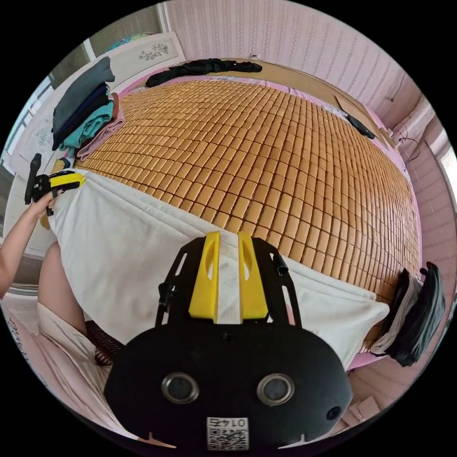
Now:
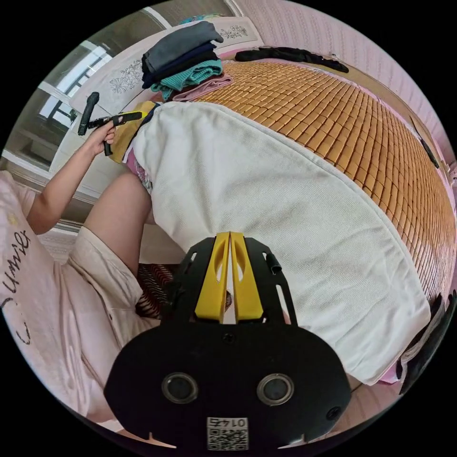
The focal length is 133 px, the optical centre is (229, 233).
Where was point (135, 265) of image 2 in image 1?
[82, 325]
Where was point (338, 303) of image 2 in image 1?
hidden
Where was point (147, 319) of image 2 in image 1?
[104, 367]
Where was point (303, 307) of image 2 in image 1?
hidden
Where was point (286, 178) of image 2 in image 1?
[137, 245]
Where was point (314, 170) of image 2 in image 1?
[159, 229]
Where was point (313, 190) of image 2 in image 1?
[159, 252]
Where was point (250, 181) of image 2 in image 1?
[115, 254]
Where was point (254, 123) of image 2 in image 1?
[115, 189]
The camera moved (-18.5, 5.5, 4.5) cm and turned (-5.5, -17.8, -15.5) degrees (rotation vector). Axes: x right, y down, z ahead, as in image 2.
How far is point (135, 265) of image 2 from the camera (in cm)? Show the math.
Same point in image 1: (82, 325)
Lens distortion: too large to triangulate
Depth by eye ≈ 31.2 cm
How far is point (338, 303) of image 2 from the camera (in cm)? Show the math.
Same point in image 1: hidden, so can't triangulate
Depth by eye ≈ 16.0 cm
